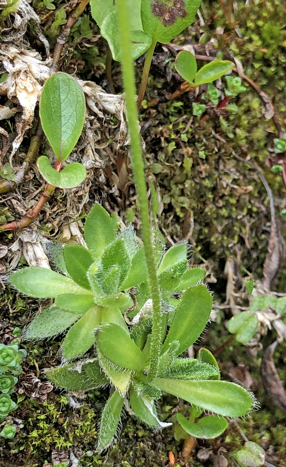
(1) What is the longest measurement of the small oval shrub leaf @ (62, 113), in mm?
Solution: Around 11 millimetres, longest side.
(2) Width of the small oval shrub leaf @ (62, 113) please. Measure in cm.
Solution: 0.6 centimetres, roughly.
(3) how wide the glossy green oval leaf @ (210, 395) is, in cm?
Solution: Around 0.4 centimetres across.
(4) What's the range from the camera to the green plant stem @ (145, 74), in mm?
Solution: 76 millimetres, roughly.
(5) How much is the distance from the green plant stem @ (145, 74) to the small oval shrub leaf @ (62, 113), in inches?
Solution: It comes to 0.7 inches.
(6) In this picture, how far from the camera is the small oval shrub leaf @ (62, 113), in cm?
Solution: The small oval shrub leaf @ (62, 113) sits about 6.6 centimetres away.
